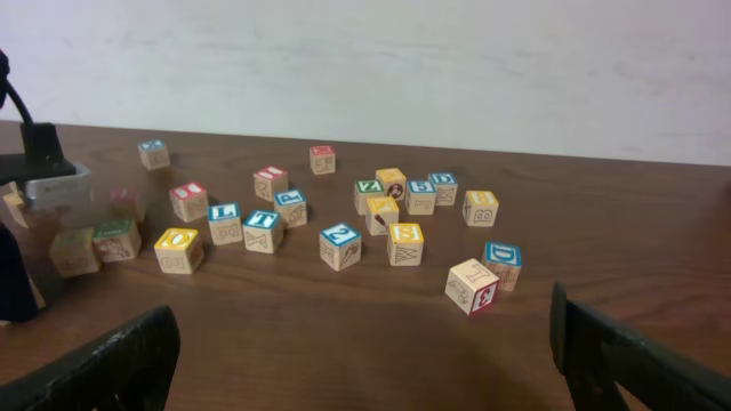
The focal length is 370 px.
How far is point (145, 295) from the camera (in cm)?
31.9
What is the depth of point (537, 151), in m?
0.61
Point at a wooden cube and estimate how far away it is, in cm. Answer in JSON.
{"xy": [471, 290], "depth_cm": 30.1}
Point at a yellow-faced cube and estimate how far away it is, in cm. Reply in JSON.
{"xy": [481, 204], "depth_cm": 40.5}
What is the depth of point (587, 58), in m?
0.53
